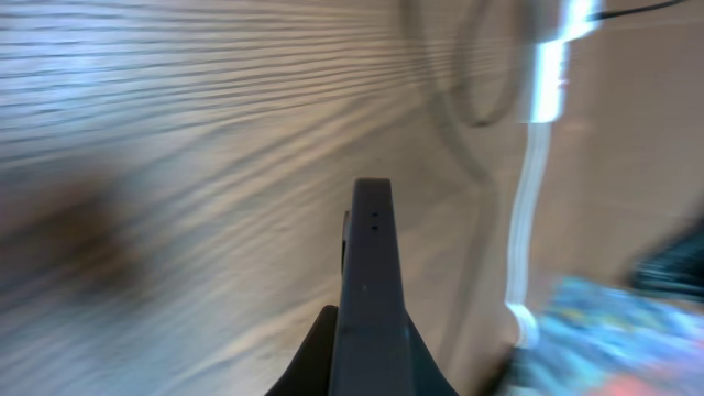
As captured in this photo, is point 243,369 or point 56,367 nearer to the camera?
point 56,367

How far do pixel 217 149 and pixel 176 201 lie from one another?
1.26 inches

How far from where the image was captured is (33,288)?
13.5 centimetres

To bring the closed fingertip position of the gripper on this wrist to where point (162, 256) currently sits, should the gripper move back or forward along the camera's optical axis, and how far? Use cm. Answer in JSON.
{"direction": "forward", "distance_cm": 7.2}

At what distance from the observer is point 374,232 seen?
0.099 meters

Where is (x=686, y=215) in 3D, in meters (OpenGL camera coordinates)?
(0.697, -0.034, -0.739)

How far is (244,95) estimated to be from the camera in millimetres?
182

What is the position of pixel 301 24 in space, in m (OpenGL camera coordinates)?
(-0.029, 0.097, -0.199)

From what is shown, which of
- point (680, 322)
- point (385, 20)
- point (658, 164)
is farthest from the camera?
point (680, 322)

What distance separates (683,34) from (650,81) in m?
0.089

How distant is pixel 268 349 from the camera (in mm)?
226

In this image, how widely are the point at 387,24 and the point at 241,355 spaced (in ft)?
0.778

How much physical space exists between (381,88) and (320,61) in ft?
0.193

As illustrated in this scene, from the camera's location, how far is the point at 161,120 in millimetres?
156

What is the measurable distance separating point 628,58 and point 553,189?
337 millimetres

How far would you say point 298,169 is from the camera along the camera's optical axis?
0.217 meters

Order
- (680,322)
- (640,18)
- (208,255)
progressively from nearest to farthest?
(208,255) → (640,18) → (680,322)

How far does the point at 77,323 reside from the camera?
14.7cm

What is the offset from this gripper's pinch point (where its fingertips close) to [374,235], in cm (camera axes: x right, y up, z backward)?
(0.7, 2.4, -0.2)

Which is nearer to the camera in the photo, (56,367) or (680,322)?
(56,367)

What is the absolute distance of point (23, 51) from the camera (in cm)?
12.1

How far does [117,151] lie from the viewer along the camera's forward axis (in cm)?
14.6

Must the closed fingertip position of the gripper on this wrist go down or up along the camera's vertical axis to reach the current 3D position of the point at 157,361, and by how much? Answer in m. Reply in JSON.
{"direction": "down", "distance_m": 0.047}

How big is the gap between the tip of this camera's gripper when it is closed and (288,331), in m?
0.156

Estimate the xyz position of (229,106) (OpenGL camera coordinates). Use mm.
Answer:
(-62, 46, -177)

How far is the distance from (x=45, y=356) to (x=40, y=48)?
11.7 centimetres

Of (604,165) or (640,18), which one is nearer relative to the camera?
(640,18)
